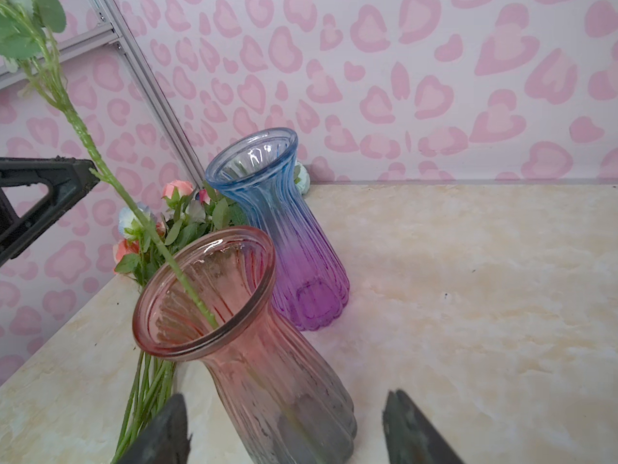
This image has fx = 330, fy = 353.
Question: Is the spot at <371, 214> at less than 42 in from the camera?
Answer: Yep.

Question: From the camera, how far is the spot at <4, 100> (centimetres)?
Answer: About 56.4 cm.

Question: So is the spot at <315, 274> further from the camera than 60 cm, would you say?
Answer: Nope.

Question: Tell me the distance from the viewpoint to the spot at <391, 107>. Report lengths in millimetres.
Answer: About 553 mm.

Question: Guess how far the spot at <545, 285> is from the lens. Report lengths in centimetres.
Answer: About 37.2 cm.

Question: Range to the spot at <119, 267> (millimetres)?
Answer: About 591 mm.

